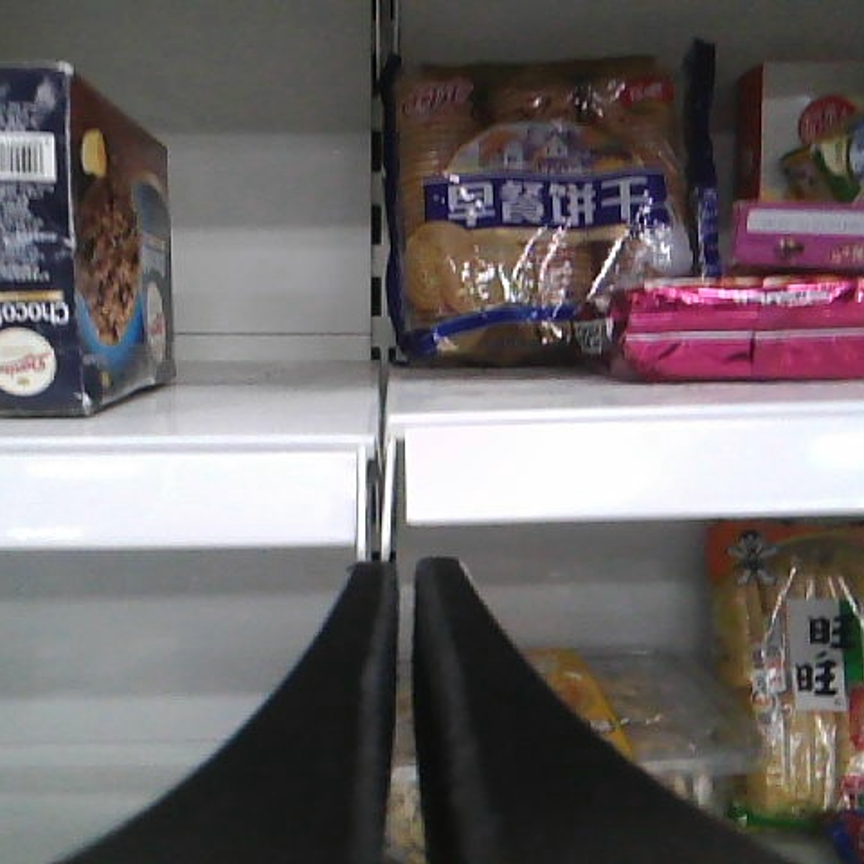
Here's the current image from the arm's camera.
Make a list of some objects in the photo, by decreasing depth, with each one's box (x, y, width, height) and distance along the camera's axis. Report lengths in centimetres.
clear plastic food package: [527, 648, 231, 167]; 54.5 cm
dark blue snack package: [682, 40, 40, 237]; 54.4 cm
clear plastic food package: [385, 58, 308, 307]; 50.9 cm

